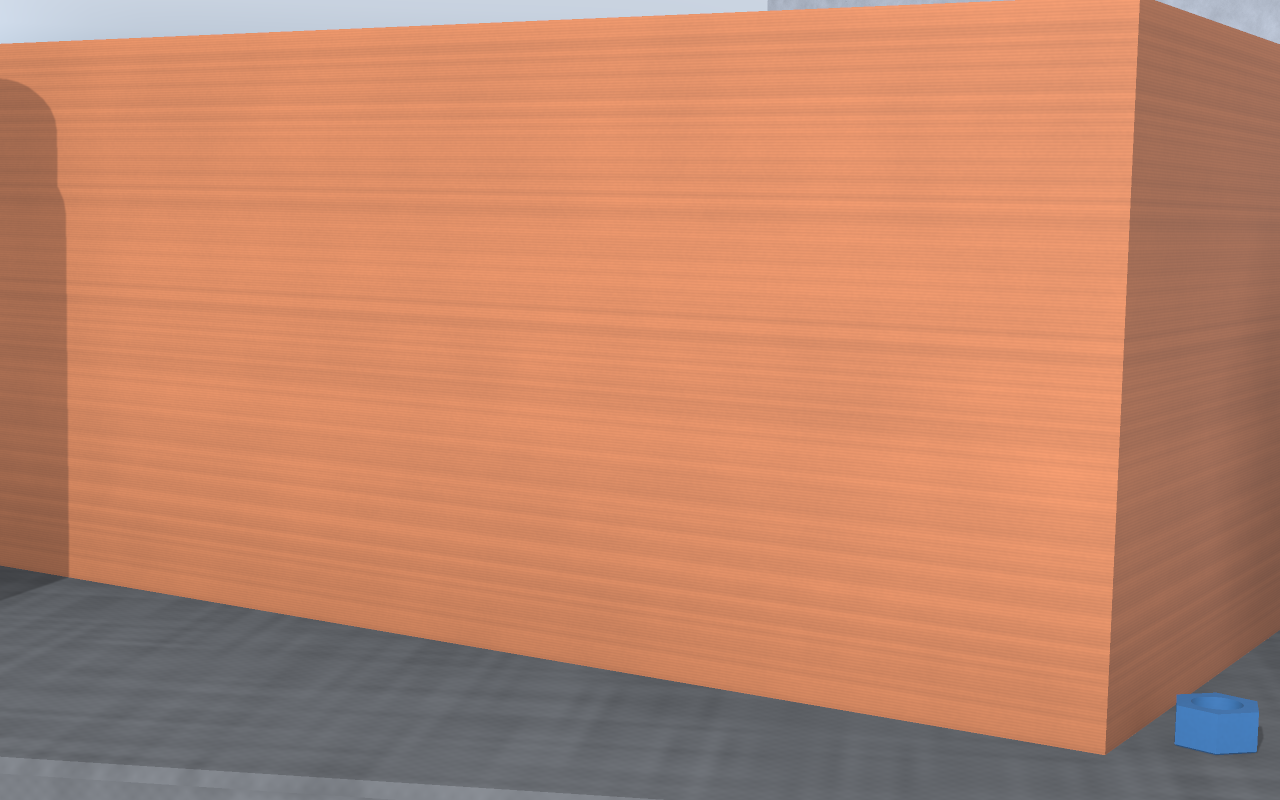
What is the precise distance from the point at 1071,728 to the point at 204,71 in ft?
0.72

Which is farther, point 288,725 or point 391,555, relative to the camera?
point 391,555

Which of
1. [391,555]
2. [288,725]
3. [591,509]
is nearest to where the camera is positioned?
[288,725]

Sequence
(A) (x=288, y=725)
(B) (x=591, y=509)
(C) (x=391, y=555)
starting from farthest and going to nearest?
(C) (x=391, y=555), (B) (x=591, y=509), (A) (x=288, y=725)

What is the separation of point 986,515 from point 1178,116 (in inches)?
2.89

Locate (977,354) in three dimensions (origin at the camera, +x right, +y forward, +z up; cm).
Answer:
(5.5, 31.1, 0.7)

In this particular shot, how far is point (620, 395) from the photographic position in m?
0.35

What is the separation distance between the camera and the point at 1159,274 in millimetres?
311

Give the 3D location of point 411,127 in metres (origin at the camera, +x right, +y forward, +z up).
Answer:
(-0.044, 0.369, 0.053)

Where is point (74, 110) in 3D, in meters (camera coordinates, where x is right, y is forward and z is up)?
(-0.125, 0.419, 0.064)

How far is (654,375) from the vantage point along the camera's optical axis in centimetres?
34.4

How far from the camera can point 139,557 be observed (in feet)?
1.37

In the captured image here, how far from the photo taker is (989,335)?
1.016 feet

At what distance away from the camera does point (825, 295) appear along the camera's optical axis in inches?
12.79

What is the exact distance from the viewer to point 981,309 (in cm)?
31.0

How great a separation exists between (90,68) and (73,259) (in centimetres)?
4.2

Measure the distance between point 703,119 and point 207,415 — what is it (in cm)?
13.5

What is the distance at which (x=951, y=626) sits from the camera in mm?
317

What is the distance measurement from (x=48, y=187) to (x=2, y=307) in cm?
3.2

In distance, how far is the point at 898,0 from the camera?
5.54 m

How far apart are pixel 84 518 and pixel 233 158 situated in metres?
0.09

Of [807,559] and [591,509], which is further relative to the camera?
[591,509]

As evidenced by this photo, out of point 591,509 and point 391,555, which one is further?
point 391,555
